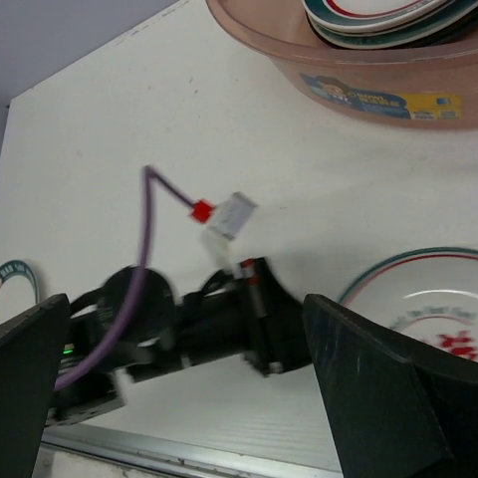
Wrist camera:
The camera is separated from the bin at <363, 75> by 30.9 cm.
The Euclidean distance from the gripper fingertips to the plate at <448, 299> is 29.7 cm.
Measured left/right from the fingertips, the bin at <363, 75> sits 14.3 cm right.
The lateral correction needed for the small label at <383, 100> is to the right.
Measured along the approach axis, the fingertips are short of the small label at <383, 100> by 23.8 cm.
